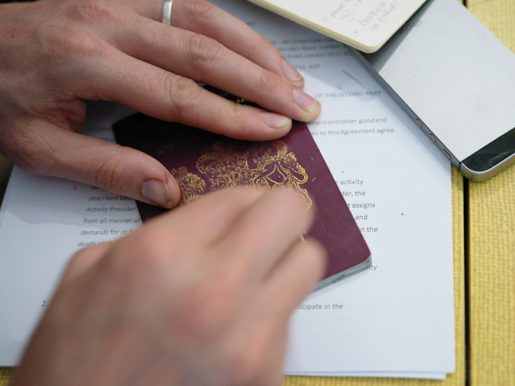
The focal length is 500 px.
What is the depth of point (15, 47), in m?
0.27
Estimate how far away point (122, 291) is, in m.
0.15
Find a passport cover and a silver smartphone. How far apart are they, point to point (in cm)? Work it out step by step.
Passport cover: at (252, 169), depth ≈ 25.7 cm
Silver smartphone: at (465, 88), depth ≈ 25.2 cm
Offset across the image ≈ 11.5 cm
Depth offset = 25.7 - 25.2 = 0.5 cm
Straight-line distance = √(offset across the image² + depth offset²) = √(11.5² + 0.5²) = 11.5 cm
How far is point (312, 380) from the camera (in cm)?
22.0
